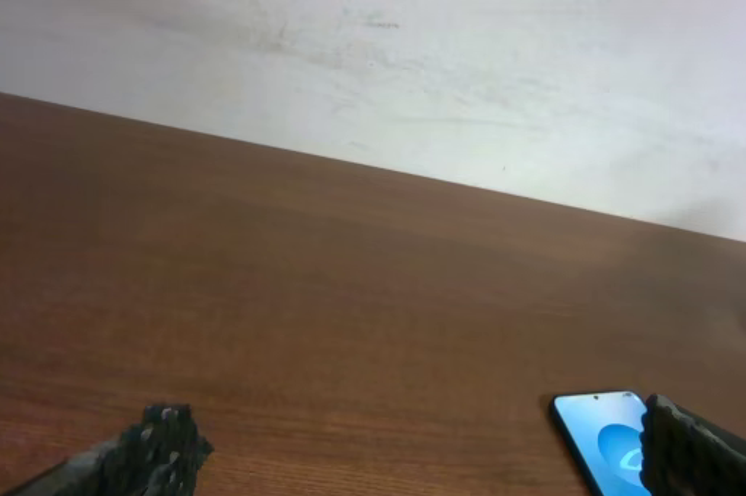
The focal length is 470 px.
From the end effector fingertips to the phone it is 266 millimeters.
